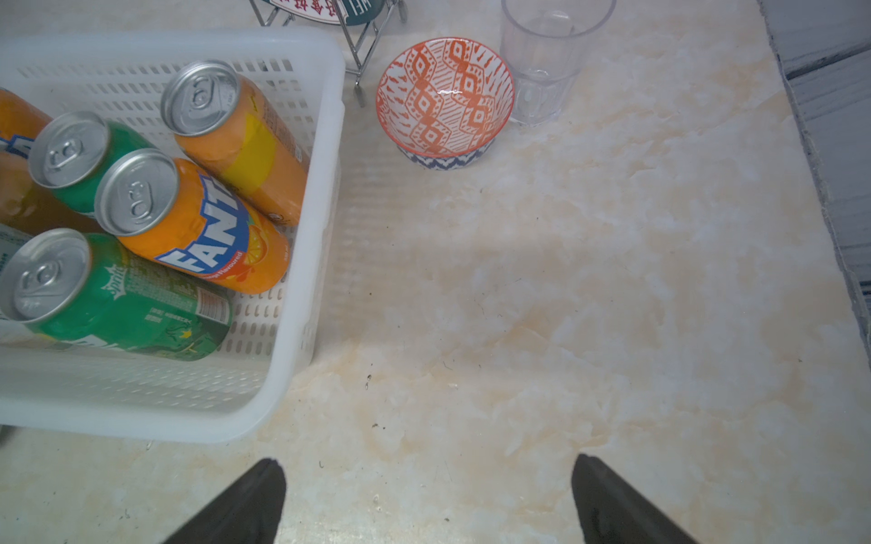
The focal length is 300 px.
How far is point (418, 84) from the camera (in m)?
0.29
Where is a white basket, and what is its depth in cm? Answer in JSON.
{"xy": [77, 390], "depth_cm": 18.1}
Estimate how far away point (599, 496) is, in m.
0.08
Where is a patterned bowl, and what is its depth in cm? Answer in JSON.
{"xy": [446, 87], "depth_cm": 29.5}
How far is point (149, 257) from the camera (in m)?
0.19
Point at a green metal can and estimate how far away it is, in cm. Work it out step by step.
Location: (89, 295)
Edges: (108, 348), (123, 247)
Size in pixels = sqrt((123 - 108)^2 + (348 - 247)^2) = 102 px
Physical size ≈ 6.0 cm
Distance from the camera = focal length * physical size / size in pixels = 300 * 6.0 / 102 = 17.6 cm
